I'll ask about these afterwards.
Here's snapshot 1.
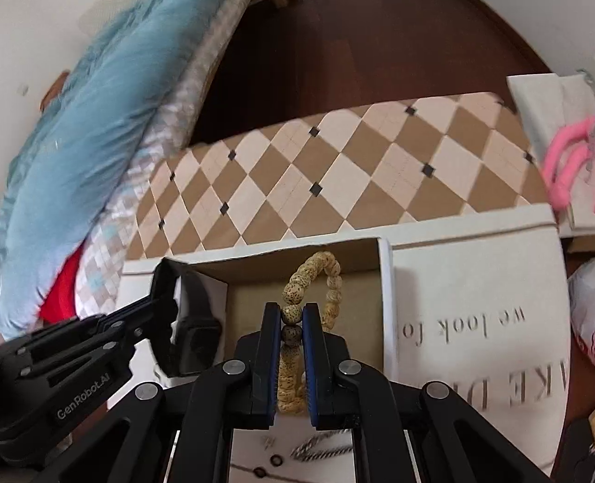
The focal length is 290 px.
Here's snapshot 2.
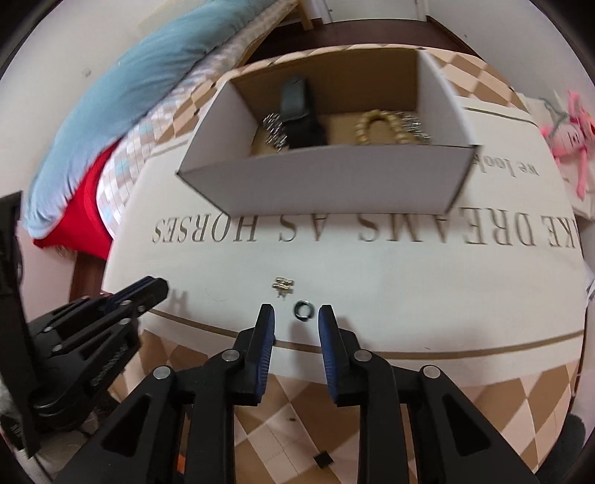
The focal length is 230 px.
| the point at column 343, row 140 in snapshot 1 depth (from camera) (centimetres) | 31 |
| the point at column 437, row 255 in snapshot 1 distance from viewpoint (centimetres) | 23 |
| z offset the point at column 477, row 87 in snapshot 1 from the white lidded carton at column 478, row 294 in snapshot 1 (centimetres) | 53 |
